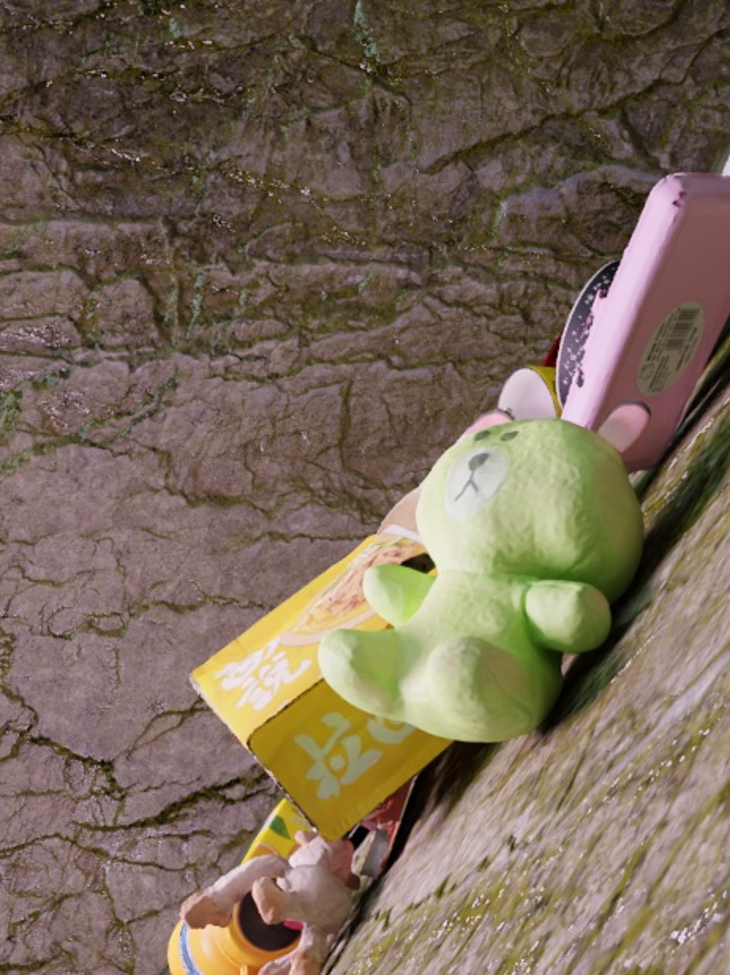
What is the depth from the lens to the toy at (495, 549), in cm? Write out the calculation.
Opposite edges: (591, 431), (405, 723)
Physical span parallel to the image plane ≈ 17.1 cm
Apparent span = √((591 − 405)² + (723 − 431)²) = 346 px
Focal length ≈ 1450 px
Distance from the camera = focal length × physical span ÷ apparent span = 1450 × 17.1 ÷ 346 = 71.7 cm
